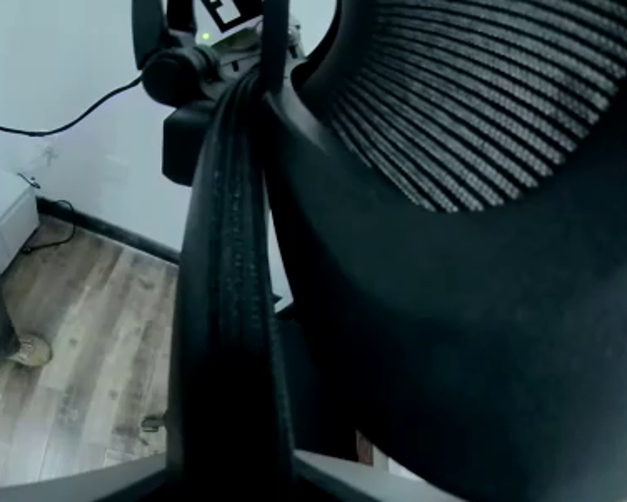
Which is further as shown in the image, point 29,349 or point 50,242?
point 50,242

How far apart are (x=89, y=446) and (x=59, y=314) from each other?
0.546m

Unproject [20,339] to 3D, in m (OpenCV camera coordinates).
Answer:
(-1.054, 0.252, 0.494)

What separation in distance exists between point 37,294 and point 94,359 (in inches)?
15.23

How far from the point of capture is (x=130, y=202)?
37.62 inches

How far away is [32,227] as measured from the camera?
0.726 m

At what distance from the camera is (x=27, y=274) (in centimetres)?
64.4

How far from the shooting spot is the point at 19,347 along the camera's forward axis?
0.465m

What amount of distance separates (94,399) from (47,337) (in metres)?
0.316

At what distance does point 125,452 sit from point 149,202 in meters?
1.046

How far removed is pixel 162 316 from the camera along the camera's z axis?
0.982m

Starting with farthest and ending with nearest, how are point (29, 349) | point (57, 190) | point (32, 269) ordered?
point (57, 190) → point (32, 269) → point (29, 349)

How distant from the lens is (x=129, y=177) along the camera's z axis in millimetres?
883

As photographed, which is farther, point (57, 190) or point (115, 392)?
point (57, 190)

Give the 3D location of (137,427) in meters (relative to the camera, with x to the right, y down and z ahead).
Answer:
(-0.629, 0.631, 0.620)

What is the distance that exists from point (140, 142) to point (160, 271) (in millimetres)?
622

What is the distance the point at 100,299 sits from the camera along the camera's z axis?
0.824m

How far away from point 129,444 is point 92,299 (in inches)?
24.99

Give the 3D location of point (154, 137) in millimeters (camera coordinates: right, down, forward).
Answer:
(-555, -457, 822)

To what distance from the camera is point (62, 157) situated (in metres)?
0.721

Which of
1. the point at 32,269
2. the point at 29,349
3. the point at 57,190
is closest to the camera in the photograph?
the point at 29,349

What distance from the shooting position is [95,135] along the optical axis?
0.733m
